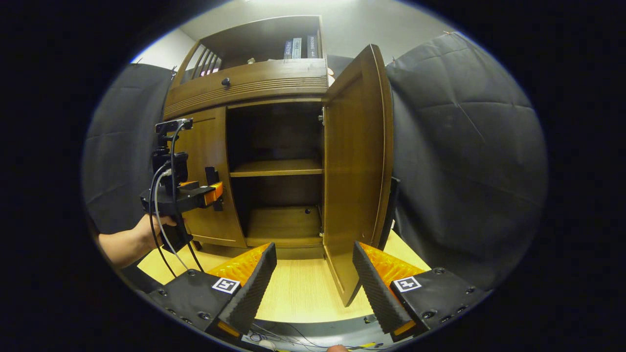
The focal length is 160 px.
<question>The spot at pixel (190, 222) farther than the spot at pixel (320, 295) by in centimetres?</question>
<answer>about 9.1 cm</answer>
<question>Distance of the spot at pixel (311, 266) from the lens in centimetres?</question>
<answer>about 46.9 cm</answer>
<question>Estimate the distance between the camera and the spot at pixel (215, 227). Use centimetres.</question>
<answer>about 44.2 cm</answer>
